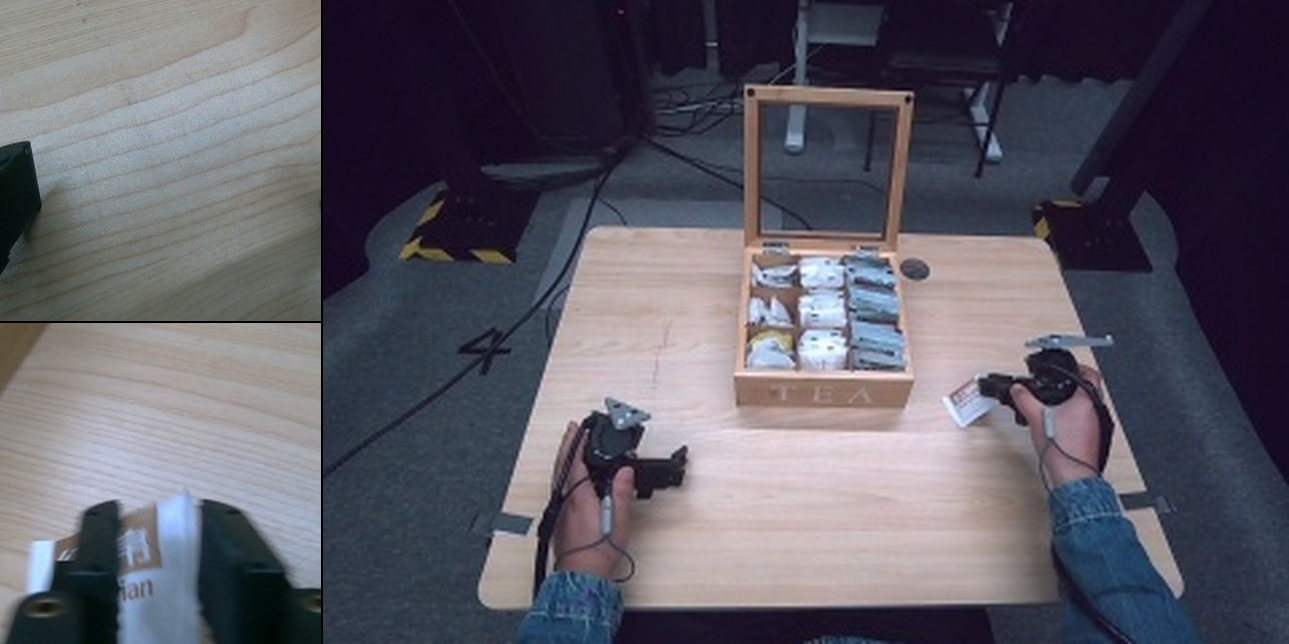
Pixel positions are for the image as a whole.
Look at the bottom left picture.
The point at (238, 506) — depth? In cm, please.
15.2 centimetres or so.
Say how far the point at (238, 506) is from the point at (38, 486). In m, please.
Approximately 0.076 metres.
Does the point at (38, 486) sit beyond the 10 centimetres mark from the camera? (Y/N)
Y
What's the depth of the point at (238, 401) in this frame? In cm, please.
Looks like 17.4 centimetres.
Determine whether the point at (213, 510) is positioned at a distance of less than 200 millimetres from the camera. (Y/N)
Y
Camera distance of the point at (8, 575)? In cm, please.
14.7 centimetres or so.
